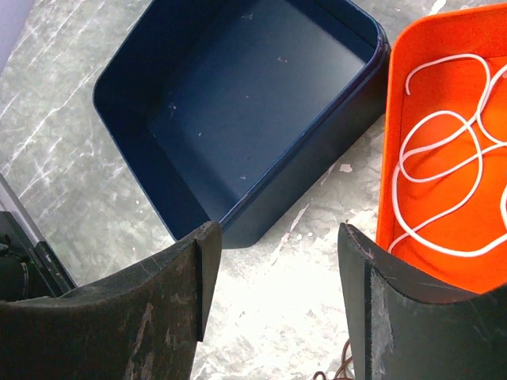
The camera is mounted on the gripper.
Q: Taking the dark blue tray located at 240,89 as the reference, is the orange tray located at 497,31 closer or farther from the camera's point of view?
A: Closer.
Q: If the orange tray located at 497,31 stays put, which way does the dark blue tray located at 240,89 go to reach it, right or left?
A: Right.
